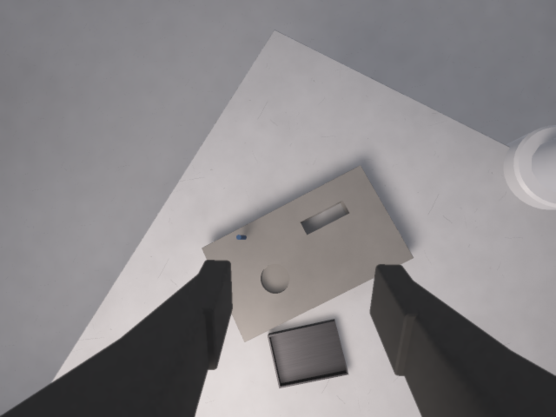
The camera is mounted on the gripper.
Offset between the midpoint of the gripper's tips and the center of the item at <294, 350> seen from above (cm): 11
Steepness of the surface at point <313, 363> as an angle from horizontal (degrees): 0
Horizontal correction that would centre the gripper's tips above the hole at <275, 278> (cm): 4
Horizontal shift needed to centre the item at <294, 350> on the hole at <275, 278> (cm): 9
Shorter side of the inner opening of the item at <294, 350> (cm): 5
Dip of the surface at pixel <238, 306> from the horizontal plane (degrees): 0
